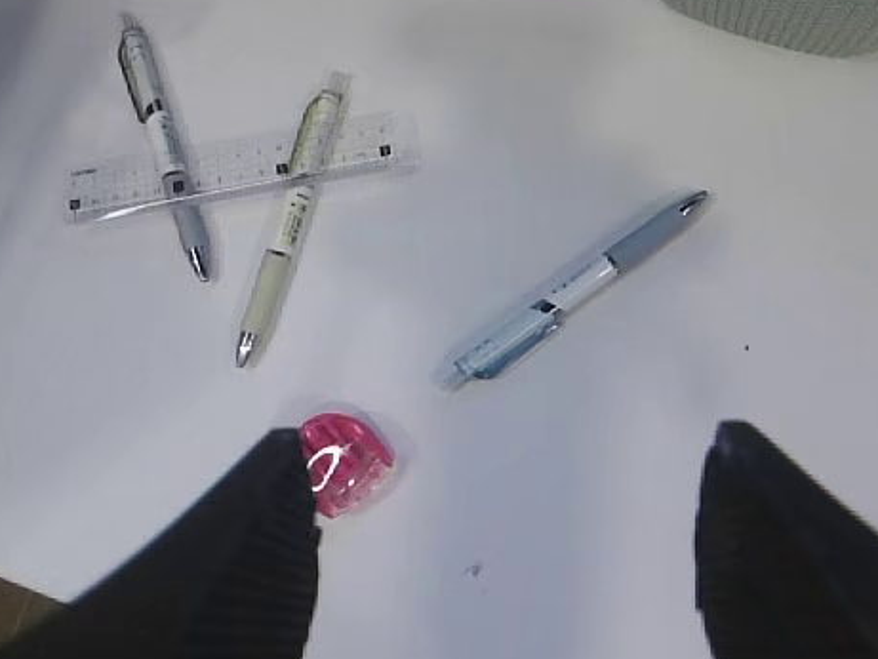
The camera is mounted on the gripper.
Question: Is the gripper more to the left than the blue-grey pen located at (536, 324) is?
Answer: yes

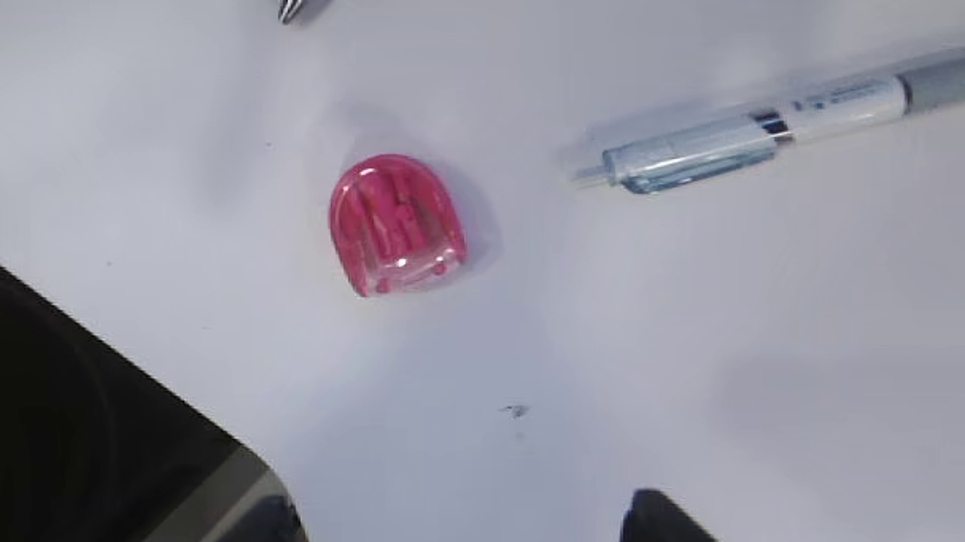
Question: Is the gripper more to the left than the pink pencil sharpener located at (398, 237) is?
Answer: no

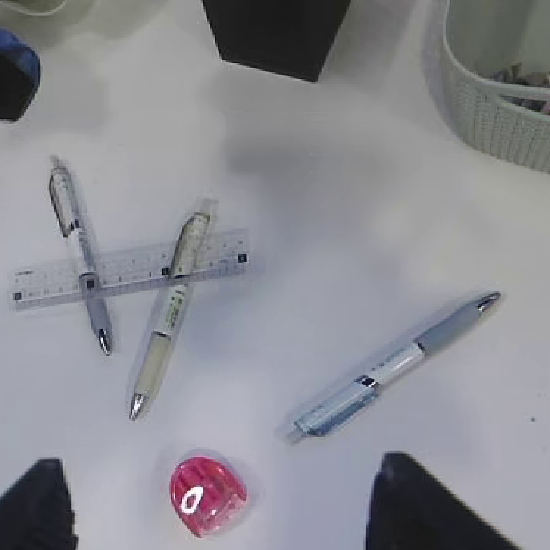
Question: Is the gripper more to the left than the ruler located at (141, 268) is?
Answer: no

